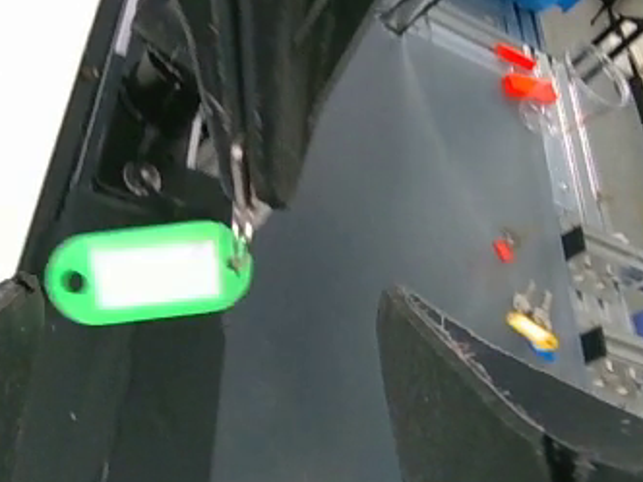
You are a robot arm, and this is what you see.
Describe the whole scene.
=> A bright green tag with a blank white label hangs from a dark gripper above a dark grey surface. A yellow tag with keys and some small red items lie toward the right. Metal rails and black fittings run along the right side, and the lower edge shows dark gripper fingers.
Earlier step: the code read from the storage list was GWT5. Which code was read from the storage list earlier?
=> GWT5
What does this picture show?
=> It shows a close view of a robot gripper over a dark grey work surface, with a green key tag hanging near it and other keys and tags further off.
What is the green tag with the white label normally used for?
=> It is used to label keys so they can be told apart.
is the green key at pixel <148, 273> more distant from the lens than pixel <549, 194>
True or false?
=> false
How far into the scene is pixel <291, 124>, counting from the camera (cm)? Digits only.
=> 17.0
